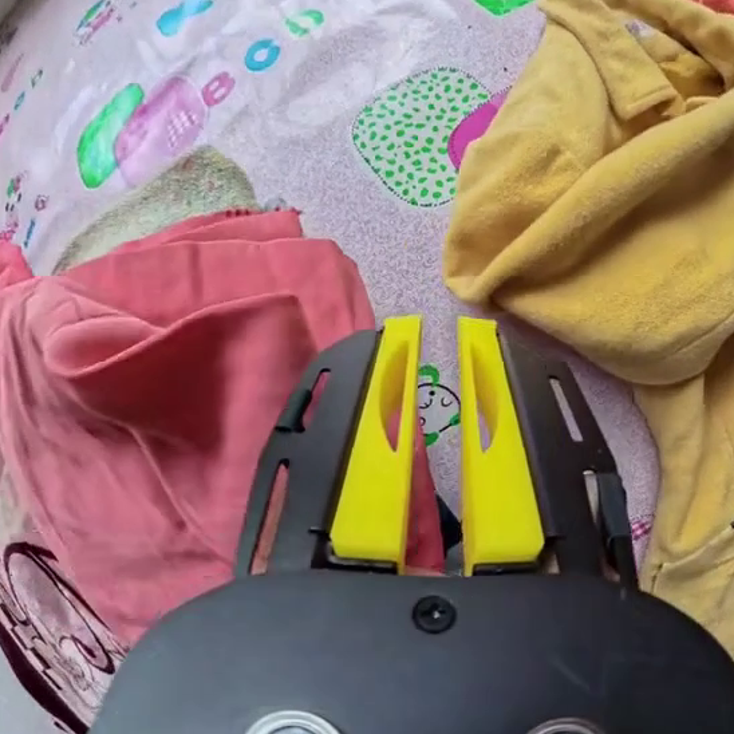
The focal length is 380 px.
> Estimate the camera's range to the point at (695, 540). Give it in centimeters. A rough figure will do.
23 cm
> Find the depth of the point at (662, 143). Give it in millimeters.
155 mm
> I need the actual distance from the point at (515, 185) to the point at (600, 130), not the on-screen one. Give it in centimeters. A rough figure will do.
8 cm
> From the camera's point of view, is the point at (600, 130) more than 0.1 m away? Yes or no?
yes
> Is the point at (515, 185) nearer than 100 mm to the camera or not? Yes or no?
no
